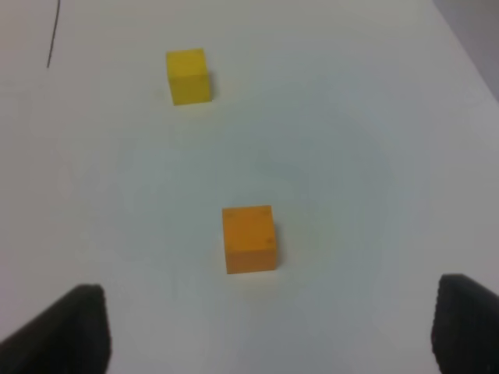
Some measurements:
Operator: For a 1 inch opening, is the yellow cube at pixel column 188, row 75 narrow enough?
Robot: nope
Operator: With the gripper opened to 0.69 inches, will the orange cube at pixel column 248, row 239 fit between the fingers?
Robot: nope
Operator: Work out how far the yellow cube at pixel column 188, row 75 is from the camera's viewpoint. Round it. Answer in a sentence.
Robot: The yellow cube at pixel column 188, row 75 appears at a camera distance of 18 inches.
